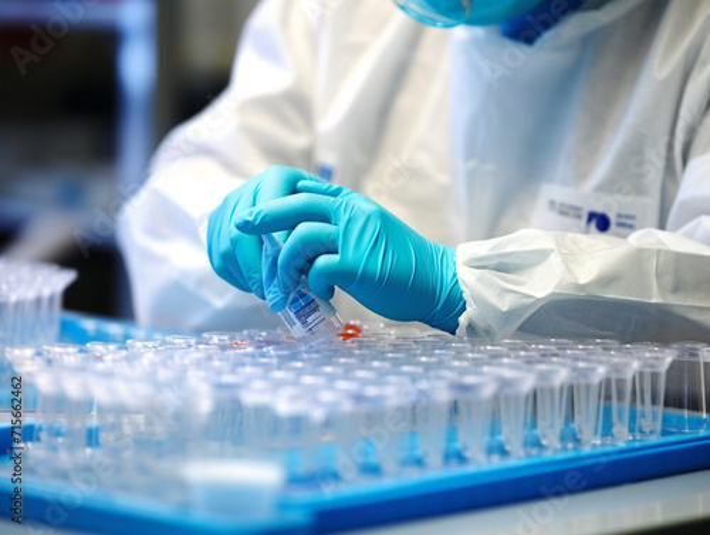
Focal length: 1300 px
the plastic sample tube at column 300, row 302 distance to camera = 37.5 inches
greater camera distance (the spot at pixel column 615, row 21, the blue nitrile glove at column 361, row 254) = The spot at pixel column 615, row 21
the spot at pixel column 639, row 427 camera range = 35.1 inches
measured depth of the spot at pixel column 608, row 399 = 35.3 inches
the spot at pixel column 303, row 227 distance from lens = 36.9 inches
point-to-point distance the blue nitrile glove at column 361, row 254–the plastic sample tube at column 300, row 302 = 2.3 inches
